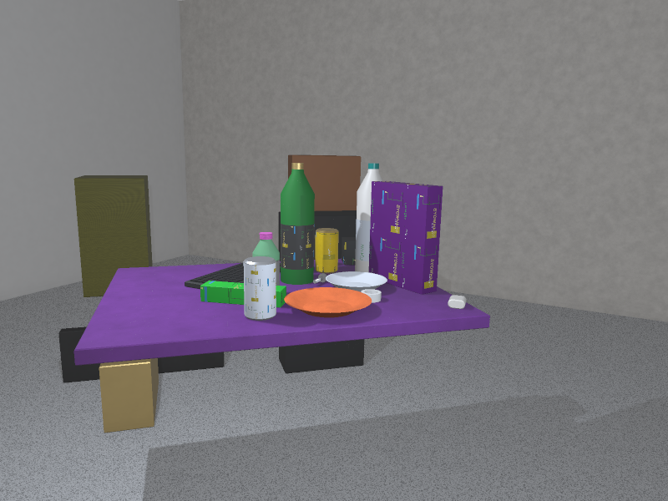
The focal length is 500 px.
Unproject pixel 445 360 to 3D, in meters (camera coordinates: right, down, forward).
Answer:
(0.612, 0.602, 2.764)

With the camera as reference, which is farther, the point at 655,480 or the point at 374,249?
the point at 655,480

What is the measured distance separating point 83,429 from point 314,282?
135.9 centimetres

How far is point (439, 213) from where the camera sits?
1.229 metres

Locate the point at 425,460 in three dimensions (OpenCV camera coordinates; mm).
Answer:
(338, 777, 1864)

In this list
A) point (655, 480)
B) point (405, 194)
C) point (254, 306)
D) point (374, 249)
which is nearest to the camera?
point (254, 306)

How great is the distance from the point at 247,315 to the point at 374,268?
17.85 inches

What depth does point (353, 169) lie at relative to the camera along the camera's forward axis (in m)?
2.647

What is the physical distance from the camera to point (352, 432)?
203.6 cm

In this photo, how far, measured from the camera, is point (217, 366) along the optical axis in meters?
2.609

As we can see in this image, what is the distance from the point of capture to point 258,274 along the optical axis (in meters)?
1.008

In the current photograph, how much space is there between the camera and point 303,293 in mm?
1168

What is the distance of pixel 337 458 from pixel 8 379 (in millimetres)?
1695

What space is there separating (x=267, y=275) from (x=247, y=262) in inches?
1.87

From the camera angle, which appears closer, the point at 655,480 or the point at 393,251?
the point at 393,251

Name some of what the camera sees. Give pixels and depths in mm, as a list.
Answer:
- plate (327, 301): 1154 mm
- can (260, 288): 1014 mm
- box (406, 234): 1262 mm

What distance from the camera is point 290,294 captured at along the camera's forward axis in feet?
3.749

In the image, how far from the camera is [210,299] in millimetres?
1145
